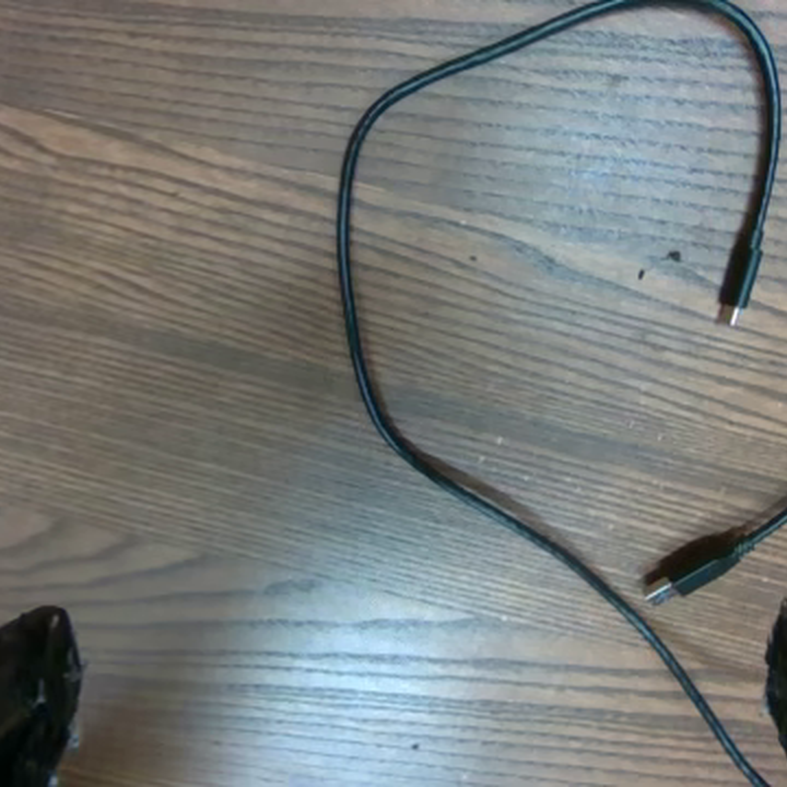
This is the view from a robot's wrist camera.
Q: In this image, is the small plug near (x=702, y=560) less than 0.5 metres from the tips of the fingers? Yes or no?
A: yes
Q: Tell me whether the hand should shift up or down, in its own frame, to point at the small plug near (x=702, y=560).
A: down
